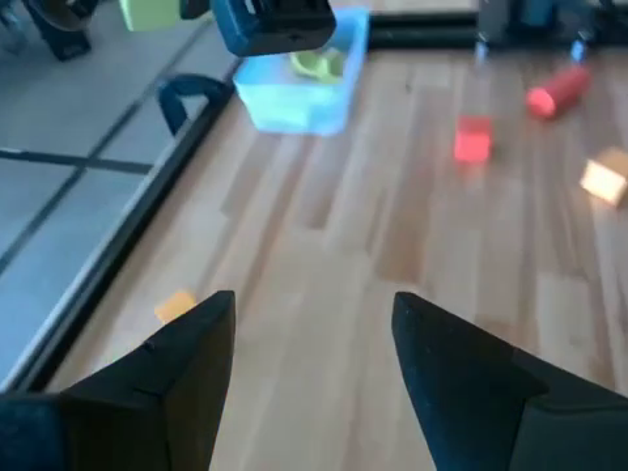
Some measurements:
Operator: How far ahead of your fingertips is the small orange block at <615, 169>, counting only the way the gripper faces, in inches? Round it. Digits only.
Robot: 10
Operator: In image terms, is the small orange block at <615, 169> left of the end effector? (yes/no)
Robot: no
